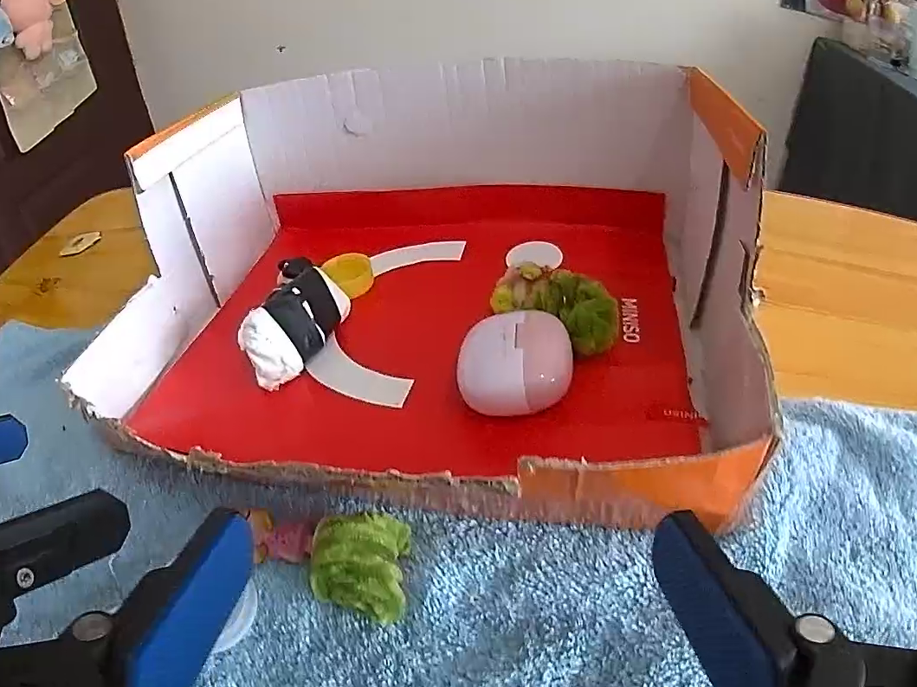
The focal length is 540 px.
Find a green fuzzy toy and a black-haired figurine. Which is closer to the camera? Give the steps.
Green fuzzy toy: at (355, 571), depth ~ 15.0 cm
Black-haired figurine: at (292, 325), depth ~ 23.7 cm
Depths: 15.0 < 23.7
Closer to the camera: green fuzzy toy
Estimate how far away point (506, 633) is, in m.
0.153
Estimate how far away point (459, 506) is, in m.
0.186
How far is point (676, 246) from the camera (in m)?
0.282
